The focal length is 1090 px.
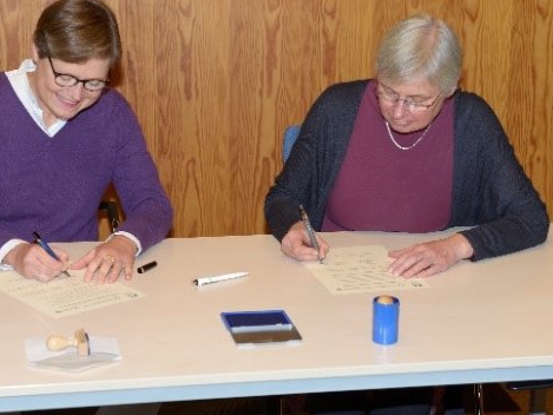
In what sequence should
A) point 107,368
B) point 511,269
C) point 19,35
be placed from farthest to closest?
point 19,35
point 511,269
point 107,368

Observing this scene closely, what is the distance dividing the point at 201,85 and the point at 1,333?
199 centimetres

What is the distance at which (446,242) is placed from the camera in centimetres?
258

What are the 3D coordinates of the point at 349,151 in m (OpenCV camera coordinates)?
(0.20, -0.15, 2.94)

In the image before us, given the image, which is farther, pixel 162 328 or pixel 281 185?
pixel 281 185

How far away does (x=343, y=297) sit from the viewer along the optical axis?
2335mm

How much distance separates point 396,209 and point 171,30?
1.33 meters

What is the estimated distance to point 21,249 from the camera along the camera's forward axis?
2459 millimetres

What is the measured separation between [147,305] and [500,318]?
0.73 meters

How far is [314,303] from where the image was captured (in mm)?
2295

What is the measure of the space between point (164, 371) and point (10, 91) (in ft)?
3.66

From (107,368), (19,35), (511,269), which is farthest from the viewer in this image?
(19,35)

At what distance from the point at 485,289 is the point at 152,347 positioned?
2.58 feet

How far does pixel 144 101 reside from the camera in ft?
12.9

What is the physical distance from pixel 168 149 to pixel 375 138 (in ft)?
4.09

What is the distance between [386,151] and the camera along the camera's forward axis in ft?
9.59

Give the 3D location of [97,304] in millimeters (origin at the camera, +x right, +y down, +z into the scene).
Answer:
(-375, 203, 2272)

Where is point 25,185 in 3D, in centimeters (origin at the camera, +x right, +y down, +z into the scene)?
(-65, -6, 281)

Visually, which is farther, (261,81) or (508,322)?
(261,81)

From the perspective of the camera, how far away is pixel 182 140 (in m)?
3.99

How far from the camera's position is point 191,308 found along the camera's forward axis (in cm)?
226

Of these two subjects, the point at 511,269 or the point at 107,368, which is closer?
the point at 107,368

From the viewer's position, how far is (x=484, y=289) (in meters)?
2.41
